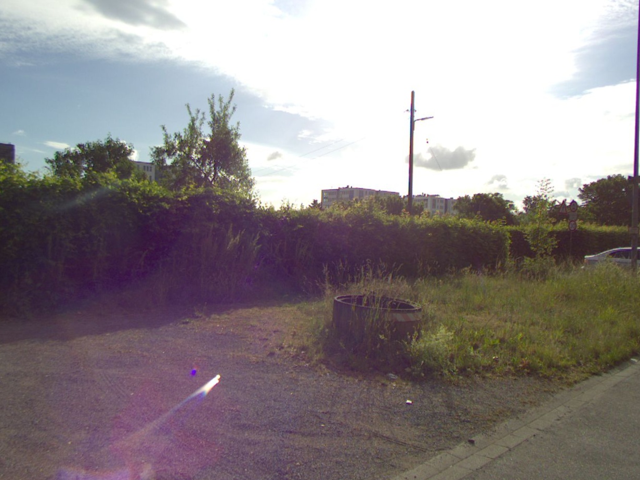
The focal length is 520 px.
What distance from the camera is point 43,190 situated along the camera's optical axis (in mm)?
8082

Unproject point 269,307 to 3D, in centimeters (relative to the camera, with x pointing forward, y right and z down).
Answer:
(880, -88, 111)

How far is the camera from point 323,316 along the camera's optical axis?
294 inches

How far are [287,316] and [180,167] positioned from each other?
1088cm

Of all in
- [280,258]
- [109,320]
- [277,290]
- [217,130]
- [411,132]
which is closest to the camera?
[109,320]

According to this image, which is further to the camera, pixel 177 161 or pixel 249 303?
pixel 177 161

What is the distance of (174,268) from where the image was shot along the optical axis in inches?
387

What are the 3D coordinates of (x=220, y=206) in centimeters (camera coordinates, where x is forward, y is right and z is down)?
(1083, -213, -68)

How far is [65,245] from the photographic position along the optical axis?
8.18 metres

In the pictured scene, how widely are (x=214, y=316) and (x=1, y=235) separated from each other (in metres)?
3.72

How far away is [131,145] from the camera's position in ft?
63.1

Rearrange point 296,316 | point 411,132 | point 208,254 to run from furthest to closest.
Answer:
1. point 411,132
2. point 208,254
3. point 296,316

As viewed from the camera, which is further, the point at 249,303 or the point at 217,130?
the point at 217,130

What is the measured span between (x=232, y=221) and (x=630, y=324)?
7.30m

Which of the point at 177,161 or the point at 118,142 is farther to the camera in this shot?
the point at 118,142

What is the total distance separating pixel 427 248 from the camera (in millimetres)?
16870

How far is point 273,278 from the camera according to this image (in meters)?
11.1

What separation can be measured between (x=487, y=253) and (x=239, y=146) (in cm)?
1012

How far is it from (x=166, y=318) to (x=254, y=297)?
2.64m

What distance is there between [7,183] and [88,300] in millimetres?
2296

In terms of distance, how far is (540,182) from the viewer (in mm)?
17817

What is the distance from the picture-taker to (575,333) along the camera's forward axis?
8.27 metres

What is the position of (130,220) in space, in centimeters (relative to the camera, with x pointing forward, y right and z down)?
(946, -359, -35)
